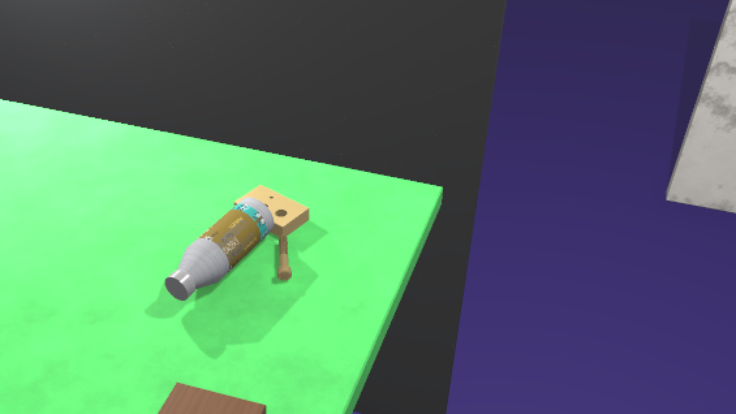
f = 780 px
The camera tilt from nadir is 54 degrees.
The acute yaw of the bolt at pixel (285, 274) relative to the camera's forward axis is 8 degrees.
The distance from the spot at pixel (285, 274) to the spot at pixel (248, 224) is 7 cm.
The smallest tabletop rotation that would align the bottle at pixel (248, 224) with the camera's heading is 27 degrees.
